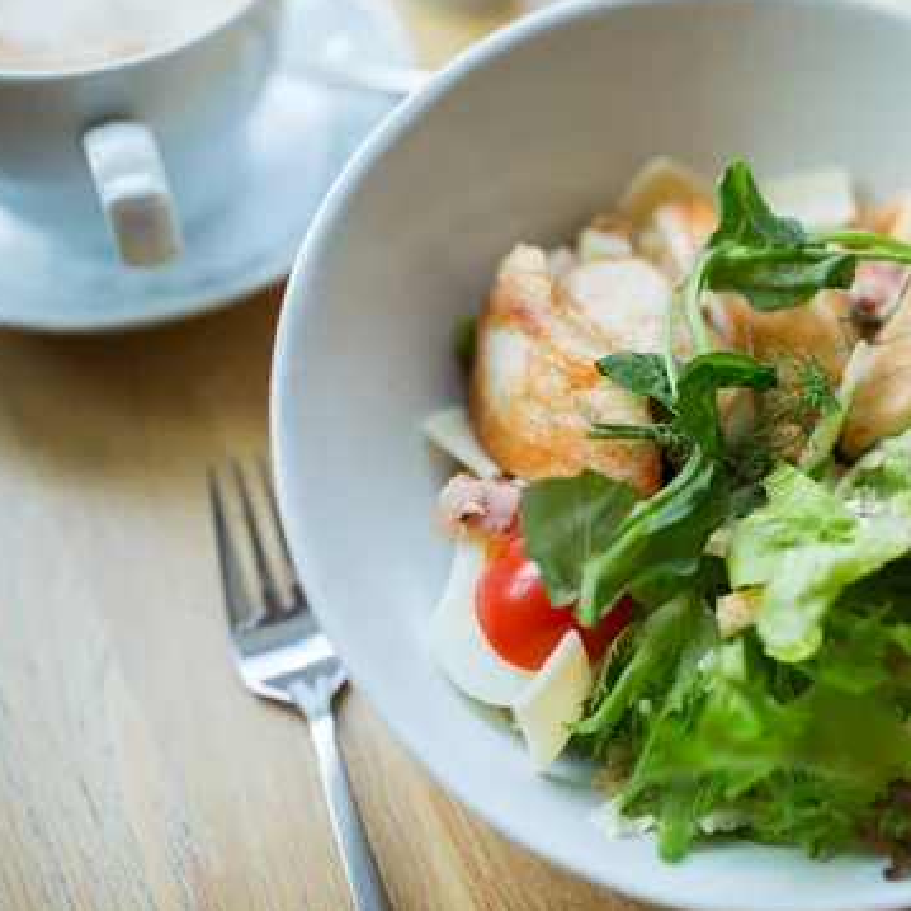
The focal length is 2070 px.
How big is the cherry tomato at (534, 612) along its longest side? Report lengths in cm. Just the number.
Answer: 2.9
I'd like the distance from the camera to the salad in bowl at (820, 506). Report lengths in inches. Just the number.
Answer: 15.4
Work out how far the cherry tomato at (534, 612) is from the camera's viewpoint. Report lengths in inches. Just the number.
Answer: 15.8
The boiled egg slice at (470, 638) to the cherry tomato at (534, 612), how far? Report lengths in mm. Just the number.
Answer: 16
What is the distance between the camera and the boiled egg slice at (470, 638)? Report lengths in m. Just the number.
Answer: 0.409
